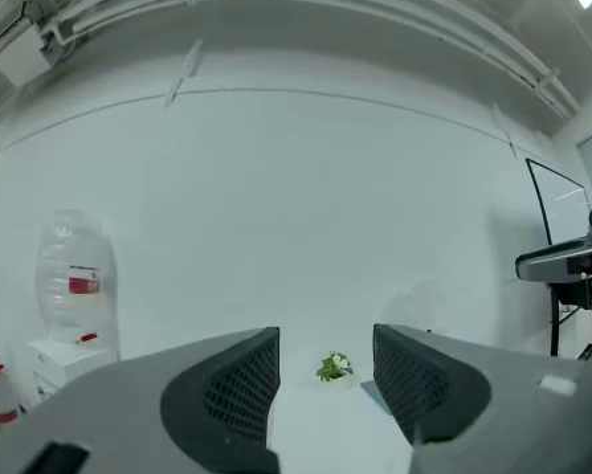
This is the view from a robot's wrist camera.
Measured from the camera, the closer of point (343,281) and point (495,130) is point (343,281).
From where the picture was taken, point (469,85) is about 116.9 cm away.
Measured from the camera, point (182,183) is 86.1 cm away.
